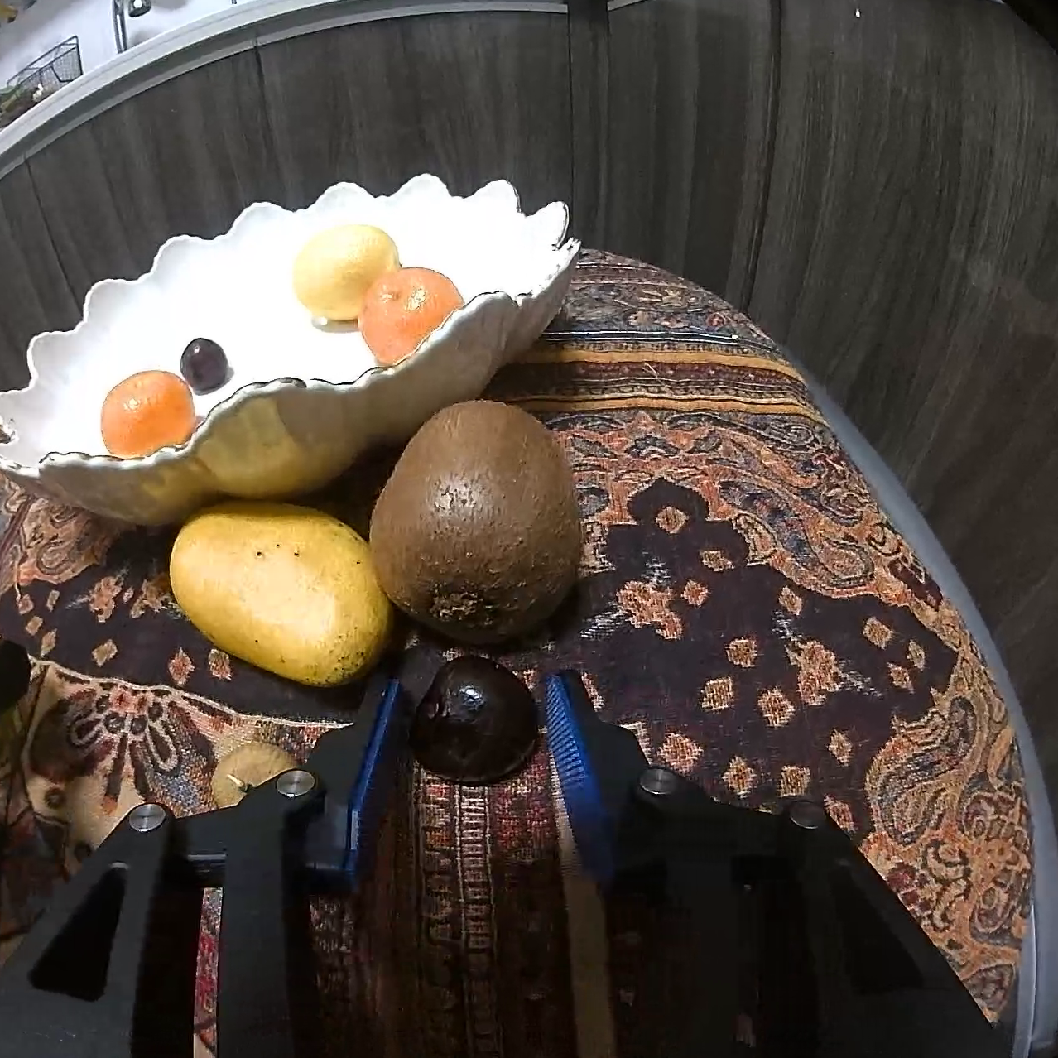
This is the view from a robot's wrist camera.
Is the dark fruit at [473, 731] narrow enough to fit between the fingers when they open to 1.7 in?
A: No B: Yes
B

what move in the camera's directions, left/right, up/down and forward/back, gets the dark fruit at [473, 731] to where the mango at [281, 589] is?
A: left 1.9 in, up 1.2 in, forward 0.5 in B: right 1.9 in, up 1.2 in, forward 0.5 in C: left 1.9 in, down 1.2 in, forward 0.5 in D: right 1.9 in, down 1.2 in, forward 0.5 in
A

